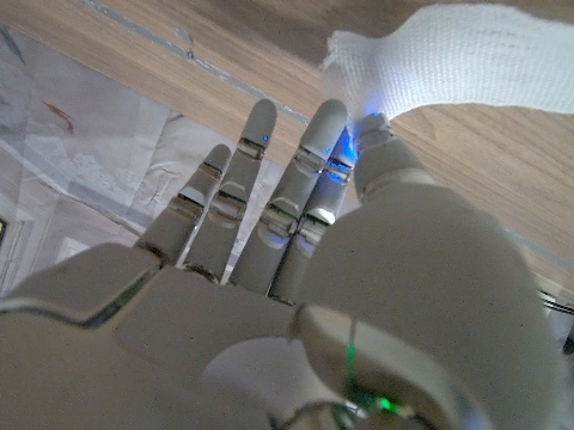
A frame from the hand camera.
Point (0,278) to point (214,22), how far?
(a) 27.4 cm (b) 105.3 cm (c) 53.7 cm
(c)
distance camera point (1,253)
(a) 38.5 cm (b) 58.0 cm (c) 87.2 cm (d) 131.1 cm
(a)
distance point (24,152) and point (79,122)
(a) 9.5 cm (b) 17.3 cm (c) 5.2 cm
(a)
